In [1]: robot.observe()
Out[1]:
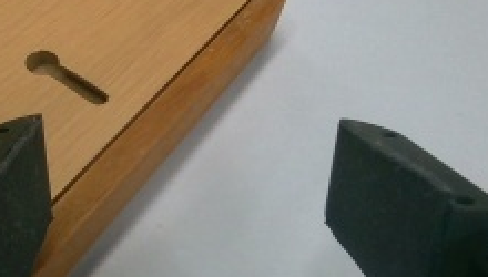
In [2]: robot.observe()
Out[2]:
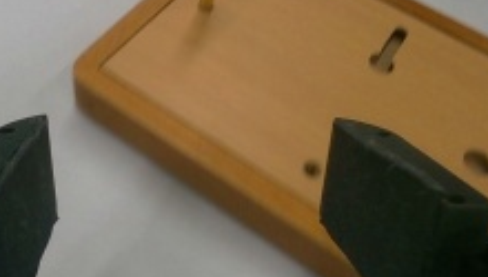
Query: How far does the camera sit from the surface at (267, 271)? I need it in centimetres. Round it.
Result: Roughly 16 centimetres.
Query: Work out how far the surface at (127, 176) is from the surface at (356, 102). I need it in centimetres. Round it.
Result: Roughly 8 centimetres.
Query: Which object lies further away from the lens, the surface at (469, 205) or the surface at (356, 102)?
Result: The surface at (356, 102).
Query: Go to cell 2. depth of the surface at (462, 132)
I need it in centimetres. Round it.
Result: Roughly 18 centimetres.
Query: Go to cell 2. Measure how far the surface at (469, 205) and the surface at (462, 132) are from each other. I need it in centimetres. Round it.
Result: Roughly 11 centimetres.
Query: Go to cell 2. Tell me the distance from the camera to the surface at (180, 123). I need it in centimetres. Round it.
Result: Roughly 16 centimetres.
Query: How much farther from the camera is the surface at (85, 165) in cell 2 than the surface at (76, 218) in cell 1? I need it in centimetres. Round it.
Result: 5 centimetres.
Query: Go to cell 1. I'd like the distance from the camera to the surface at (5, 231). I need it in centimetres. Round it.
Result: Roughly 7 centimetres.
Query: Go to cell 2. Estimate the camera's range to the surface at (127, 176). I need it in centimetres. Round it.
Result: Roughly 17 centimetres.
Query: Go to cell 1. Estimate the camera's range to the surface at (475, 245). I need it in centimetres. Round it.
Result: Roughly 8 centimetres.
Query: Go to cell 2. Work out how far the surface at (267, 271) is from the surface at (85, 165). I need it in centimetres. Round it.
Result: Roughly 7 centimetres.
